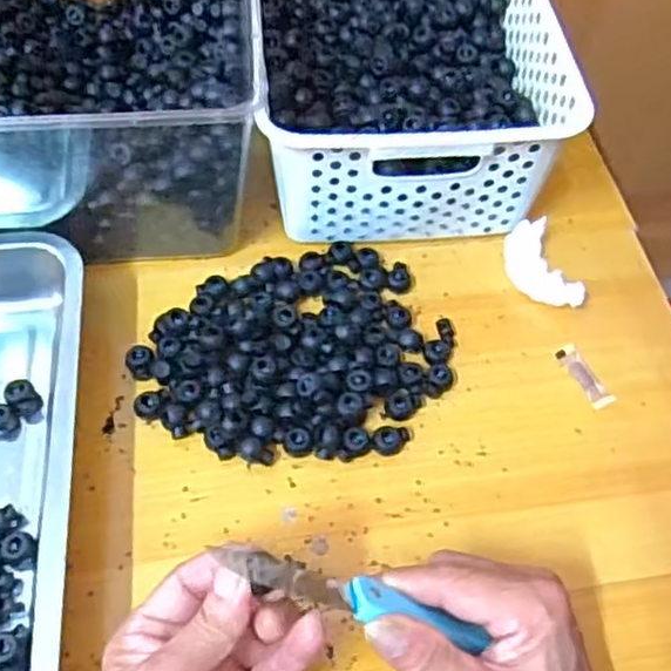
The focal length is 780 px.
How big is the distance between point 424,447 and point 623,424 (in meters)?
0.13

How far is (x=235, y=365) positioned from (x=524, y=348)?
190 mm

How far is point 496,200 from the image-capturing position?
0.52 m

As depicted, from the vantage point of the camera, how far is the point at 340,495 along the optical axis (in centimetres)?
45.1

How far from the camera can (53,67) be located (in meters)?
0.60

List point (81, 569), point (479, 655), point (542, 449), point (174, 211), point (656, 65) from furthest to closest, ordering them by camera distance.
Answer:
point (656, 65)
point (174, 211)
point (542, 449)
point (81, 569)
point (479, 655)

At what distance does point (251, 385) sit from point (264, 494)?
66mm

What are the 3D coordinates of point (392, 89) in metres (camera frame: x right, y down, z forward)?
(0.041, -0.178, 0.560)

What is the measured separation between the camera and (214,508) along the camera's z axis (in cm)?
44.4

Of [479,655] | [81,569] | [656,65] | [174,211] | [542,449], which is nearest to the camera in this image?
[479,655]

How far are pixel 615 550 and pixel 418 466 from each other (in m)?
0.12

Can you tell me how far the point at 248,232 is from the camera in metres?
0.57

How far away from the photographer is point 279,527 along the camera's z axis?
0.44 meters

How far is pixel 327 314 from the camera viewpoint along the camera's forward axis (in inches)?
20.10

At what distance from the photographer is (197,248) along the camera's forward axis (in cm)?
54.0

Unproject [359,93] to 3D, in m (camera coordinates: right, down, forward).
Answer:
(0.017, -0.173, 0.553)

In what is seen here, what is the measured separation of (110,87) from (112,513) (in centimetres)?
33.7

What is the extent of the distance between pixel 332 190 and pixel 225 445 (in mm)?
174

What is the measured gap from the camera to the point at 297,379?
1.552 ft

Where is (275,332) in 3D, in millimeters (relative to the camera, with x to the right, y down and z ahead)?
(-38, -2, 484)

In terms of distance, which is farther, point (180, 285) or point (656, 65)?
point (656, 65)

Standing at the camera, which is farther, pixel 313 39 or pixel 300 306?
pixel 313 39
